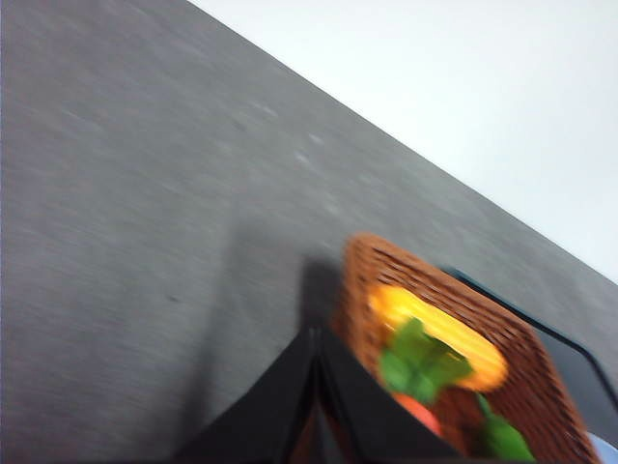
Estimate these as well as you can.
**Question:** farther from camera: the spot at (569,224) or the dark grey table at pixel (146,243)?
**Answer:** The spot at (569,224)

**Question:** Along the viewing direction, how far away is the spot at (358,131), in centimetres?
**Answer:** 69.2 centimetres

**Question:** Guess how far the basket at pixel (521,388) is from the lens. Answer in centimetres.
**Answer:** 34.0 centimetres

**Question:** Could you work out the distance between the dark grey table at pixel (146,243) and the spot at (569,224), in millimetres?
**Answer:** 902 millimetres

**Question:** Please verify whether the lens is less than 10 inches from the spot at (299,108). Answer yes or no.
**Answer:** No

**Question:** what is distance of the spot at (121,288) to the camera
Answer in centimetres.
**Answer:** 24.3 centimetres

